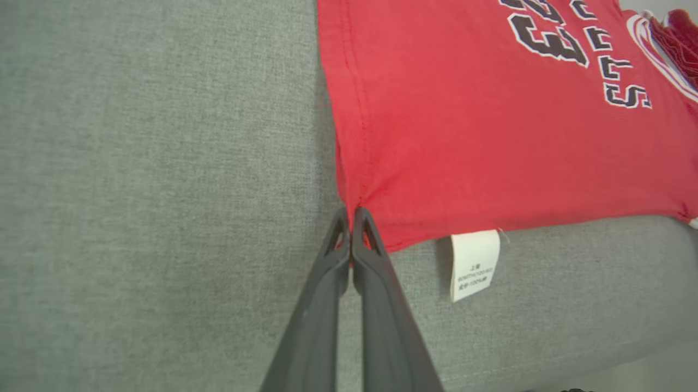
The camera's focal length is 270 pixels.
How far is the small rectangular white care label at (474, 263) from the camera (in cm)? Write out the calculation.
Real size ≈ 2.7 cm
Endpoints: (474, 292), (475, 232)
Size in pixels = sqrt((475 - 474)^2 + (292 - 232)^2) = 60 px
Distance from the camera = focal length * real size / size in pixels = 270 * 2.7 / 60 = 12.2 cm
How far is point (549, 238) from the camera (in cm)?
14.1
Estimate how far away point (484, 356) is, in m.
0.116
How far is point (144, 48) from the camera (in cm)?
10.5
